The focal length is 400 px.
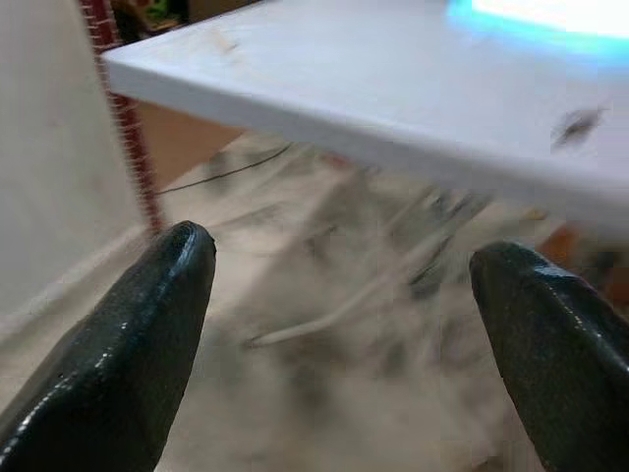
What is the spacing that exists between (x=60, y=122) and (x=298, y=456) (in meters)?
0.88

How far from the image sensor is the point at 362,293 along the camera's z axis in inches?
31.83

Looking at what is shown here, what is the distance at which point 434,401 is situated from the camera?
88.9 centimetres

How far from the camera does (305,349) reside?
973 mm

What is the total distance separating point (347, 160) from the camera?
0.38 metres

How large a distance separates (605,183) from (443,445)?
0.71 metres

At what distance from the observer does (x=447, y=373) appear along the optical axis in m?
0.95

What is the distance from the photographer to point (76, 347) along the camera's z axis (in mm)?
58

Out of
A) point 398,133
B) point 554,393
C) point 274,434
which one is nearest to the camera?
point 554,393

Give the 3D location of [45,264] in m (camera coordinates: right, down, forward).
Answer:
(-0.635, 0.068, 0.937)

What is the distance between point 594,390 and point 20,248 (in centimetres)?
107.0

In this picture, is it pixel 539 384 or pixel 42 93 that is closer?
pixel 539 384

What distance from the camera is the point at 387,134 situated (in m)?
0.35

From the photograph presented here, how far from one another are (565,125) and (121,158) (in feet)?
3.27

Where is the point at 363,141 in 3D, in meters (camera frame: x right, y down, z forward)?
(0.045, -0.085, 0.361)

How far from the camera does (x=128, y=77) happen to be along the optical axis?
1.491ft

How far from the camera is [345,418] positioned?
0.86 metres

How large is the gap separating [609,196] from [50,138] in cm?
100.4

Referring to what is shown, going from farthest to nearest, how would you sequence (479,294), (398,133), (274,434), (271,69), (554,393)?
(274,434) → (271,69) → (398,133) → (479,294) → (554,393)

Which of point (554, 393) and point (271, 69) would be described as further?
point (271, 69)

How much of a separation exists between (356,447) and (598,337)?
86.9 centimetres

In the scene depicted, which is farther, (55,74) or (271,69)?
(55,74)

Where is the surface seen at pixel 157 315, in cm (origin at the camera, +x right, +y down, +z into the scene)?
(-2.6, 1.4, 6.7)
